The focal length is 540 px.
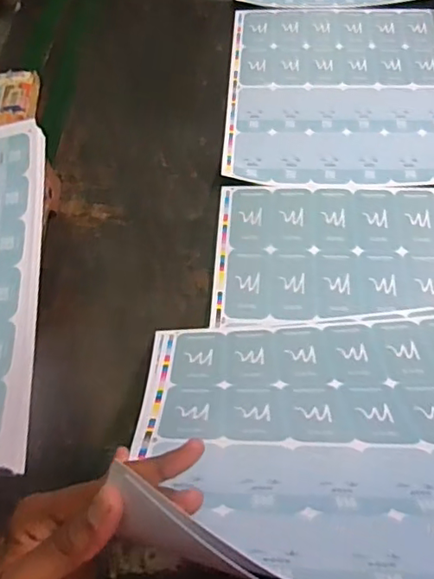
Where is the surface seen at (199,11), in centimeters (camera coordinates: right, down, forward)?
(-3.1, -49.9, 89.9)

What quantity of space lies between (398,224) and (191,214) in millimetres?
274

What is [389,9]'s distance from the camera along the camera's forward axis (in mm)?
870

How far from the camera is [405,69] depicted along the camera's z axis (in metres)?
0.803

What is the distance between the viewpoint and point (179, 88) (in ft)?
2.699

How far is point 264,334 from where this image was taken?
0.634 m

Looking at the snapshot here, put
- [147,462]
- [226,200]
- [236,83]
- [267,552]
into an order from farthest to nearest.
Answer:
1. [236,83]
2. [226,200]
3. [147,462]
4. [267,552]

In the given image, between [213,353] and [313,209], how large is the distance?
0.784 feet

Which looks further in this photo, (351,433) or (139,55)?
(139,55)

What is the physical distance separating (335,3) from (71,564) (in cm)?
92.3

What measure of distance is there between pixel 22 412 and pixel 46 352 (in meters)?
0.167

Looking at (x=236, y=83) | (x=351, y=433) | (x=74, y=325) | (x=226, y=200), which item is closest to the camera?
(x=351, y=433)

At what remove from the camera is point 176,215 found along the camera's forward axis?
73.0 centimetres

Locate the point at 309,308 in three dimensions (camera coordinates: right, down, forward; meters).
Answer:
(0.113, 0.015, 0.654)

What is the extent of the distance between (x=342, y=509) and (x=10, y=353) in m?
0.297

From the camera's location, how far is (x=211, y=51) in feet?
2.821

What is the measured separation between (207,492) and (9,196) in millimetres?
357

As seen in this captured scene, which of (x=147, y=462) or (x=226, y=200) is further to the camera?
(x=226, y=200)

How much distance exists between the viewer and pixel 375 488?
0.402m

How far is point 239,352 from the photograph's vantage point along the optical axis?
60.7 cm

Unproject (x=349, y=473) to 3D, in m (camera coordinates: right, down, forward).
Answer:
(0.099, 0.128, 0.422)

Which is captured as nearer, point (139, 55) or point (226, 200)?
point (226, 200)

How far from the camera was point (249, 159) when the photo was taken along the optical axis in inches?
29.61
